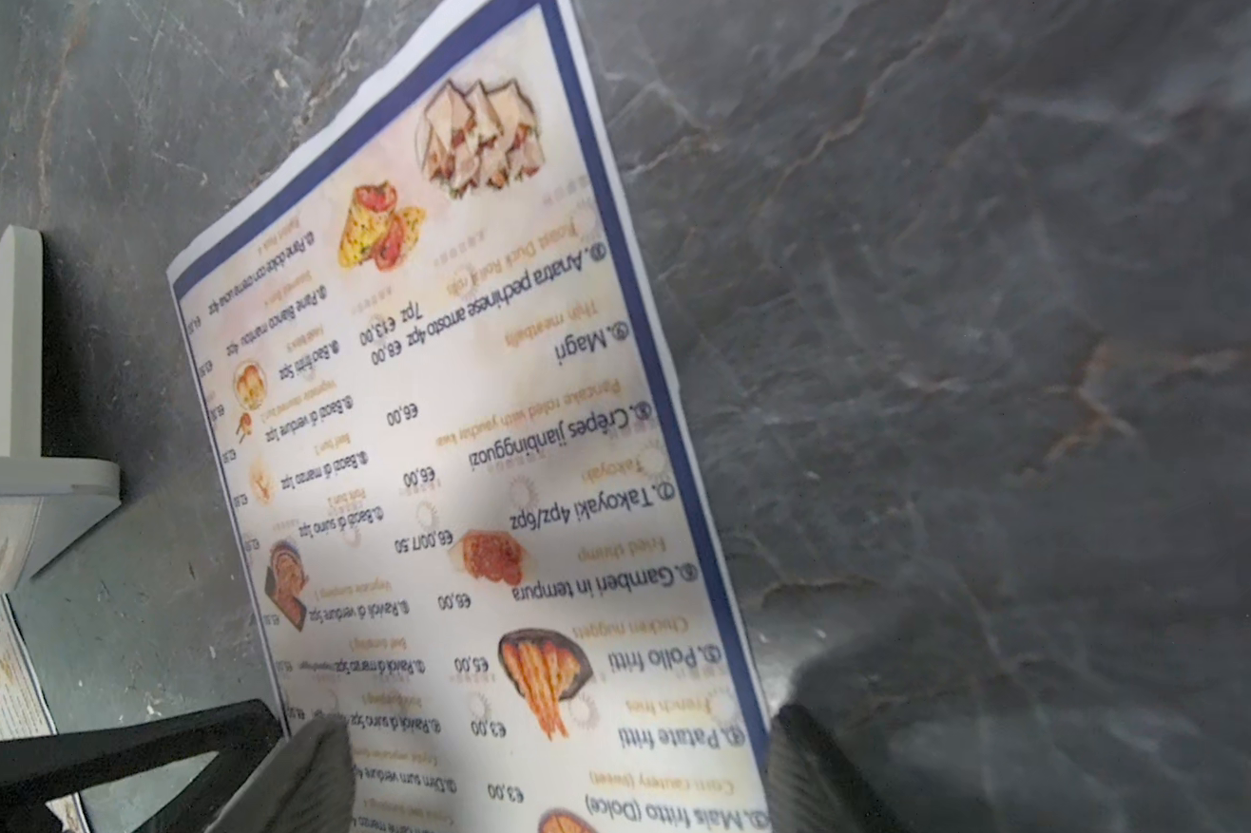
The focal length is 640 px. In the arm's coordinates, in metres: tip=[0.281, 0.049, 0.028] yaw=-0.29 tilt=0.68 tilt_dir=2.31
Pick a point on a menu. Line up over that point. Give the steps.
Menu: at (492, 587)
Going straight down, the gripper lands at: (627, 697)
Gap right in the image ≈ -0.032 m
Gap up in the image ≈ 0.012 m
Image right, in the arm's axes = (cos(yaw), sin(yaw)) = (cos(-0.29), sin(-0.29)) = (0.958, -0.286)
Image up, in the arm's axes = (-sin(yaw), cos(yaw)) = (0.286, 0.958)
Move = gap right · image right + gap up · image up = -0.032 · (0.958, -0.286) + 0.012 · (0.286, 0.958) = (-0.027, 0.021) m
Goal = tip + move = (0.281, 0.049) + (-0.027, 0.021) = (0.254, 0.070) m
Length of the move = √((-0.027)² + 0.021²) = 0.034 m
Lined up before the move (within 0.02 m)? 0.034 ≥ 0.02, so no
